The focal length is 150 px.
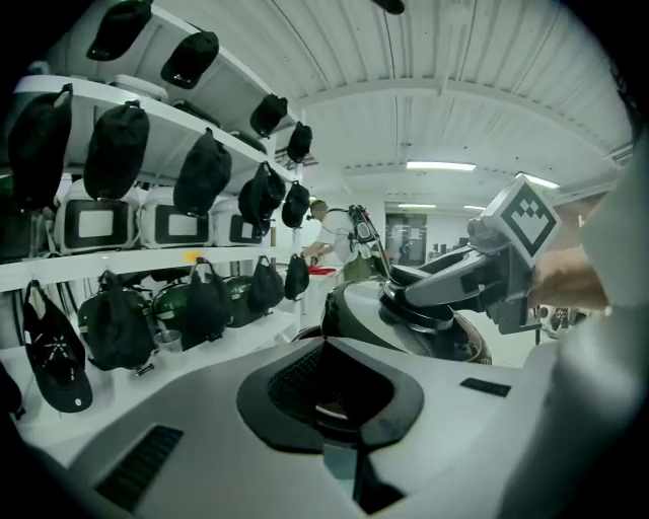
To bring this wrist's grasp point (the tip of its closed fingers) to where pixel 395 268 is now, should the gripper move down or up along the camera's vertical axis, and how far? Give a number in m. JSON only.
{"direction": "up", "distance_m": 0.044}

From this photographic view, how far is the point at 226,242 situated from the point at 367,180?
405.9cm

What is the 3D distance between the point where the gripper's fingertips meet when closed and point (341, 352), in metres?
0.026

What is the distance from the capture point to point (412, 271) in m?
0.180

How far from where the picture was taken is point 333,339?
9.9 cm

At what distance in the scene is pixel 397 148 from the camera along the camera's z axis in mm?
2279

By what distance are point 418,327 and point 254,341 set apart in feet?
2.316

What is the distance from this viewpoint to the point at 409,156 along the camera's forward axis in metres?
2.450

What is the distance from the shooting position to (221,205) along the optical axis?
2.215 ft

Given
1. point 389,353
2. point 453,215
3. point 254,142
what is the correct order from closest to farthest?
point 389,353 < point 254,142 < point 453,215

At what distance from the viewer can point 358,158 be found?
2823mm

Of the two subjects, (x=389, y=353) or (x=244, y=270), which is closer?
(x=389, y=353)

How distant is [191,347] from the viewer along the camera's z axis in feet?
1.466

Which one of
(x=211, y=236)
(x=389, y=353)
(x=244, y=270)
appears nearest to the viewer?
(x=389, y=353)

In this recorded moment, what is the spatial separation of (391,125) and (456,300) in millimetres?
2766

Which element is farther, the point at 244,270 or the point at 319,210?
the point at 319,210

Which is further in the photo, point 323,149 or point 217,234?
point 323,149

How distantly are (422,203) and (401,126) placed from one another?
3.011 meters

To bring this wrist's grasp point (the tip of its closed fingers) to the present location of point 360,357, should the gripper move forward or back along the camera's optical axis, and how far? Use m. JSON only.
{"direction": "back", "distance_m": 0.035}

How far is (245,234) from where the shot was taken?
2.577ft

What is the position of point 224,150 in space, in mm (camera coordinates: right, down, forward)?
(-295, -334, 358)

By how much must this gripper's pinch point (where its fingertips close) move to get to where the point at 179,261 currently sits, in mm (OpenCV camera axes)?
(-412, -53, 234)

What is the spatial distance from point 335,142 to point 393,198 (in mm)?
2749

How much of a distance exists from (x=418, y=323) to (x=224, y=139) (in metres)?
0.720

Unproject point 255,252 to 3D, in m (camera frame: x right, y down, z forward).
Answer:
(-0.278, -0.033, 0.605)

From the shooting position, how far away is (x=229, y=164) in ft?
1.211

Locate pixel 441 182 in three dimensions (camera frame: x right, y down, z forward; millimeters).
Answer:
(3045, -1997, 3096)
